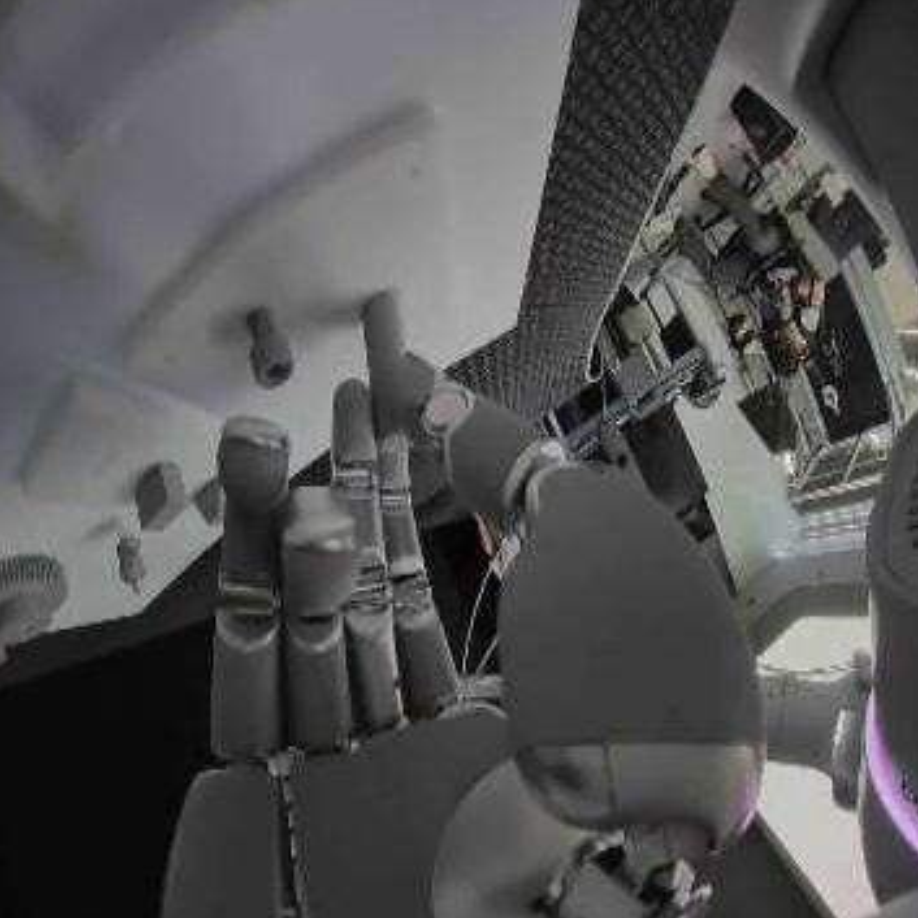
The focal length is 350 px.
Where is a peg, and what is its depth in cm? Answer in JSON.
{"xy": [266, 344], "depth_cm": 9.3}
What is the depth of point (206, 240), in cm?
6.8
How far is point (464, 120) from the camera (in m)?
0.082
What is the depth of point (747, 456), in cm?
262.1
